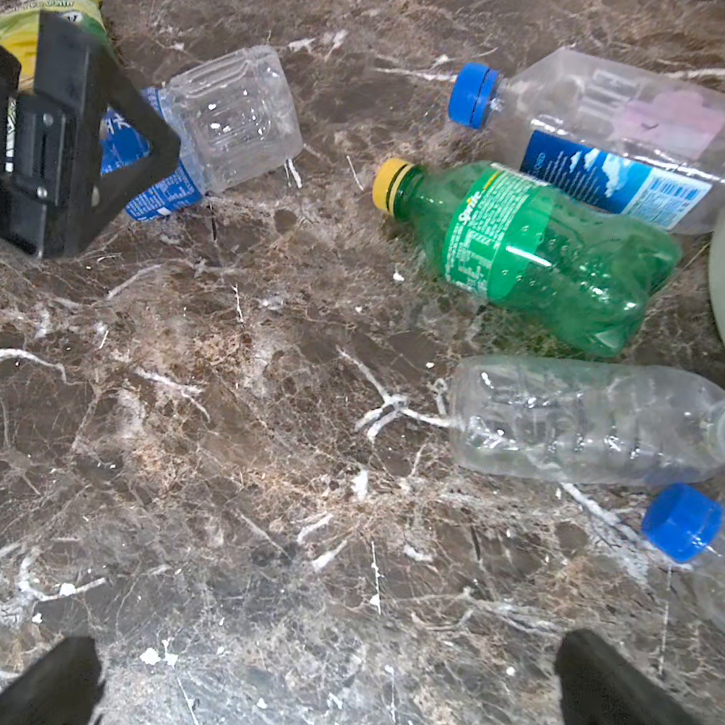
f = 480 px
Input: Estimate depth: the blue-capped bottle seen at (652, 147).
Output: The depth is 24.3 cm.
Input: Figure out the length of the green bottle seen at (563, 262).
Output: around 15.7 cm
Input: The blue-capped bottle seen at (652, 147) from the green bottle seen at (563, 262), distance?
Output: Roughly 8.3 cm.
